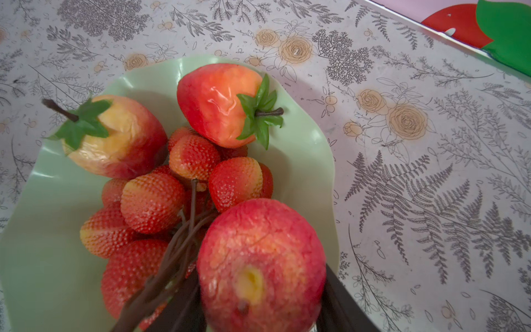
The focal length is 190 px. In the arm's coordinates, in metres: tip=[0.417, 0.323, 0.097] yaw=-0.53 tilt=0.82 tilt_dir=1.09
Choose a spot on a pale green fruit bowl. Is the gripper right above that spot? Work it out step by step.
Pale green fruit bowl: pixel (50, 272)
Going straight down, the gripper lands at: (260, 267)
Gap right in the image ≈ -0.150 m
Gap up in the image ≈ -0.009 m
Image right, in the arm's axes = (cos(yaw), sin(yaw)) = (cos(-0.53), sin(-0.53)) = (0.863, -0.506)
Image up, in the arm's axes = (-sin(yaw), cos(yaw)) = (0.506, 0.863)
Move = gap right · image right + gap up · image up = -0.150 · (0.863, -0.506) + (-0.009) · (0.506, 0.863) = (-0.134, 0.068) m
Target = tip + move = (0.417, 0.323) + (-0.134, 0.068) = (0.283, 0.391) m
Distance to move = √((-0.134)² + 0.068²) = 0.150 m
Lined up (within 0.02 m)? 0.150 ≥ 0.02, so no
